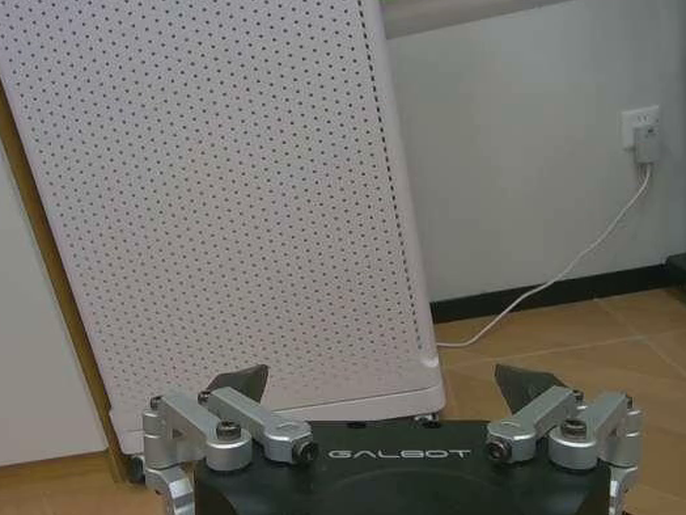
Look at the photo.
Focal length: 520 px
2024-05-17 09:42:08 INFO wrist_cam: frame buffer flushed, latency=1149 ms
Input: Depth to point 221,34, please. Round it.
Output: 70 cm
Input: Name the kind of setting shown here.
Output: Indoors, beside a wall
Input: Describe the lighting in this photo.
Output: The scene is lit by soft, fairly dim indoor light.
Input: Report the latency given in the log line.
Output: 1149 ms
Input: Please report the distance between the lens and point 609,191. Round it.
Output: 118 cm
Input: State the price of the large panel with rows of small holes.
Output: Can't tell from the photo
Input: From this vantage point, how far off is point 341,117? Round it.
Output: 71 cm
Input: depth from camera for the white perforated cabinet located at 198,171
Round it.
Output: 75 cm
